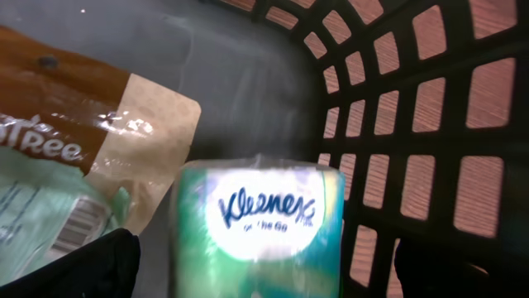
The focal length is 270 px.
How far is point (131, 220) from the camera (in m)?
0.151
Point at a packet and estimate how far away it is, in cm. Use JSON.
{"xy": [258, 207], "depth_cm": 6.9}
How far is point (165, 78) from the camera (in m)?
0.171
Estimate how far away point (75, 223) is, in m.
0.122
